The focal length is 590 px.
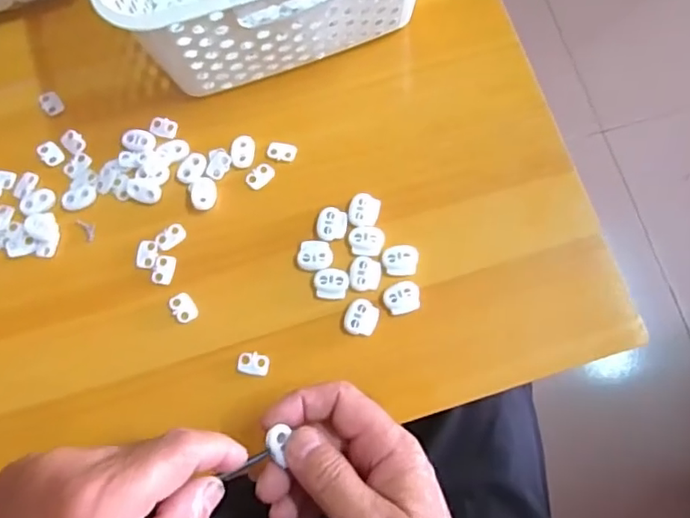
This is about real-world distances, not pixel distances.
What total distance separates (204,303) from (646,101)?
0.95 meters

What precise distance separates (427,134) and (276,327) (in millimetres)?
166

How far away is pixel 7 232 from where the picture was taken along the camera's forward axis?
398mm

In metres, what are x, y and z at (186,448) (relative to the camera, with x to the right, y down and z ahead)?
(-0.068, 0.082, 0.267)

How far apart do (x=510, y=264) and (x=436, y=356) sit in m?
0.08

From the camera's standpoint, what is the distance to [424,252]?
386 millimetres

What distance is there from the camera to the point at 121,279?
389 mm

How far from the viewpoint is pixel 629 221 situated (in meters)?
0.94

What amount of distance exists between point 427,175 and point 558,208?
89 millimetres

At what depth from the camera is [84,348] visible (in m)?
0.38

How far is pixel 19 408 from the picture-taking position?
37.7 centimetres

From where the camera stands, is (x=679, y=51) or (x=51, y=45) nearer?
(x=51, y=45)

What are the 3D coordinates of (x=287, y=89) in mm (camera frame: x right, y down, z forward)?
(-41, -123, 419)

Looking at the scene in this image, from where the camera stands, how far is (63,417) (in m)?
0.37

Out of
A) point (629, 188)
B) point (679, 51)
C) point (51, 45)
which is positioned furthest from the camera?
point (679, 51)

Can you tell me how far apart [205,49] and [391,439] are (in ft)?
0.81

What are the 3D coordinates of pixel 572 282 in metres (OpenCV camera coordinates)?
(0.145, 0.014, 0.374)

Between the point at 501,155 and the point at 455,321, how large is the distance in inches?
4.66

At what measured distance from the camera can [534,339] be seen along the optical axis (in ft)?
1.22

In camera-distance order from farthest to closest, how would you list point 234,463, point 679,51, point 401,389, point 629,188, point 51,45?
point 679,51 > point 629,188 > point 51,45 > point 401,389 > point 234,463

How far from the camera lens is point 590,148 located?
3.086 ft

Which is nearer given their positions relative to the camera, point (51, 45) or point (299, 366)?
point (299, 366)

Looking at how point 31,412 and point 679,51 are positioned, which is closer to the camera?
point 31,412
